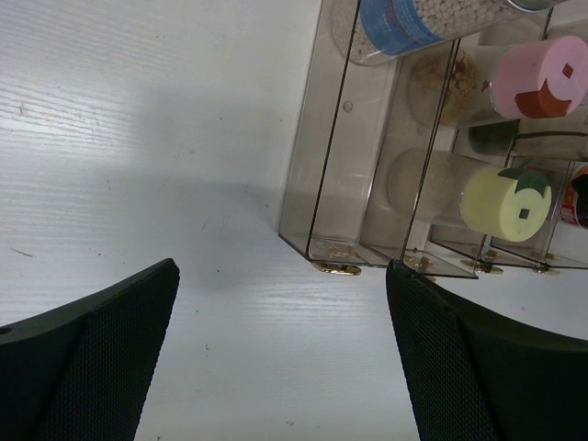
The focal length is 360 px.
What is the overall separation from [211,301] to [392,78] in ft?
0.768

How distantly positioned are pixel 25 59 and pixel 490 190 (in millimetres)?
294

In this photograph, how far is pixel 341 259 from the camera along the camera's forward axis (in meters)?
0.253

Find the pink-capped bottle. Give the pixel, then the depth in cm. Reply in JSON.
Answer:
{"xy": [537, 78], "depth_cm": 21.0}

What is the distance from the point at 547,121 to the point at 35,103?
0.374m

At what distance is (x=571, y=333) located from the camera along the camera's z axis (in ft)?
1.587

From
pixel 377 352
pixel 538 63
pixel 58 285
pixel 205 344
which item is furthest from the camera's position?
pixel 377 352

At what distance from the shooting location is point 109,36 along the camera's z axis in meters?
0.220

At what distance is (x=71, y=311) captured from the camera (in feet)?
0.300

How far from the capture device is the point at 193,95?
0.806 feet

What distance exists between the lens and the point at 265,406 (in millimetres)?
327

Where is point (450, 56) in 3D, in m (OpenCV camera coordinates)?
(0.106, -0.114, 0.243)

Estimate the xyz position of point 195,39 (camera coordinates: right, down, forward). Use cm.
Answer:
(-6.6, -12.2, 23.8)

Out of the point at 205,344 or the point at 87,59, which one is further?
the point at 205,344

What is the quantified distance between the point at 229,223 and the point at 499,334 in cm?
22.4

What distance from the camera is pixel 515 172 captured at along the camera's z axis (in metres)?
0.230

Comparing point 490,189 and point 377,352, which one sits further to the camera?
point 377,352

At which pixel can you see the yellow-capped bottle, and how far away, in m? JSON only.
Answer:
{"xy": [505, 202], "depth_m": 0.224}

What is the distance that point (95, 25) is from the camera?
216 mm
